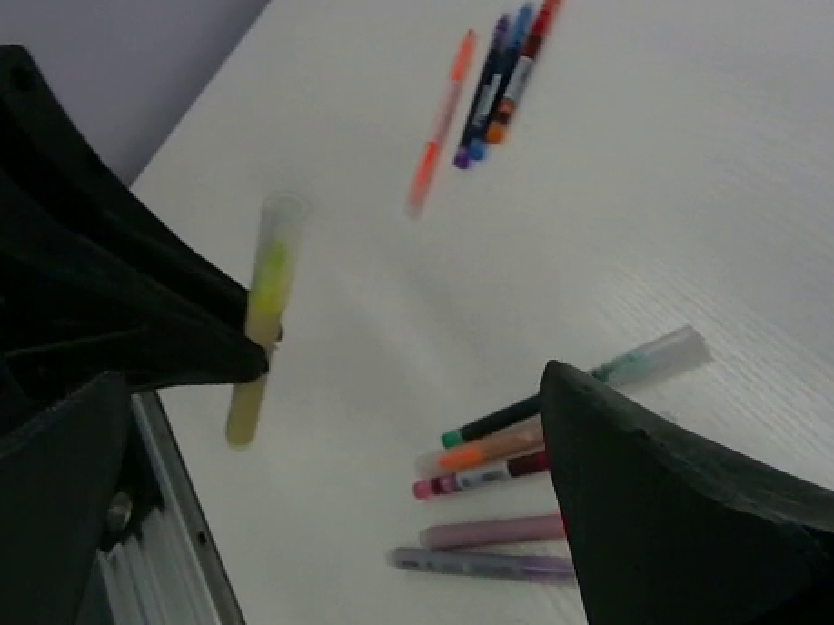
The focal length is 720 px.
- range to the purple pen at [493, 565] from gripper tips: 23.4 cm
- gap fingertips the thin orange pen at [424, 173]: 34.9 cm
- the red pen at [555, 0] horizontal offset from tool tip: 13.5 cm to the right
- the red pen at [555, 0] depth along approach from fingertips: 35.9 cm
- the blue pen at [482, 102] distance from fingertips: 35.6 cm
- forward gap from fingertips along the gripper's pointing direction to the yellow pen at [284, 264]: 5.6 cm
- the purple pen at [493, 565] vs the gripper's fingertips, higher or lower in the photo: lower
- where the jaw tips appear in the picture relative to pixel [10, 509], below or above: above
